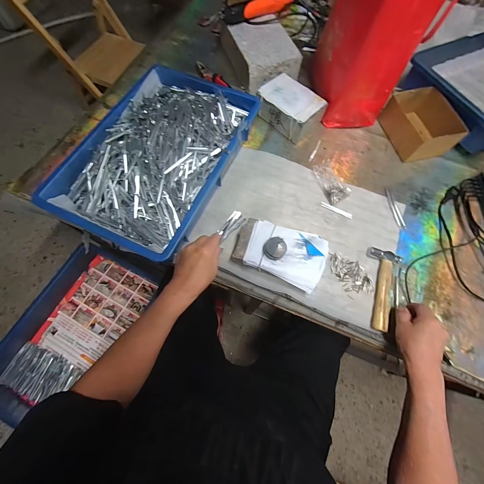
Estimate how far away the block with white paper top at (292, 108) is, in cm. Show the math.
Edge pixels: (261, 85), (313, 127)
Real size: about 16.6 cm
Apparent size = sqrt((313 - 261)^2 + (127 - 85)^2) = 67 px
Focal length: about 230 px
Distance from the camera = focal length * real size / apparent size = 230 * 16.6 / 67 = 57.0 cm
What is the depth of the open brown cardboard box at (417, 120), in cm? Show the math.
Edge pixels: (398, 91), (439, 156)
Real size: about 18.7 cm
Apparent size = sqrt((439 - 398)^2 + (156 - 91)^2) = 77 px
Distance from the camera = focal length * real size / apparent size = 230 * 18.7 / 77 = 55.9 cm
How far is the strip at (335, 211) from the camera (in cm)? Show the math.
Edge pixels: (320, 203), (352, 217)
Real size: about 7.8 cm
Apparent size = sqrt((352 - 320)^2 + (217 - 203)^2) = 35 px
Distance from the camera = focal length * real size / apparent size = 230 * 7.8 / 35 = 51.3 cm
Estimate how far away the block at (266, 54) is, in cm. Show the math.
Edge pixels: (225, 55), (302, 56)
Real size: about 21.1 cm
Apparent size = sqrt((302 - 225)^2 + (56 - 55)^2) = 77 px
Distance from the camera = focal length * real size / apparent size = 230 * 21.1 / 77 = 63.0 cm
